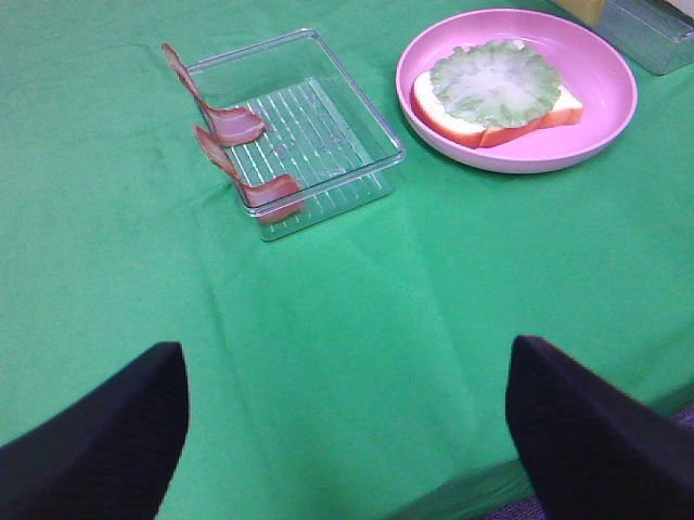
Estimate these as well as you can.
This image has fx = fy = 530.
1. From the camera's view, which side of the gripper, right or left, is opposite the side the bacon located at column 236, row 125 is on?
right
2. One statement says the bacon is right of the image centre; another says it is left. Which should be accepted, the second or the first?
the second
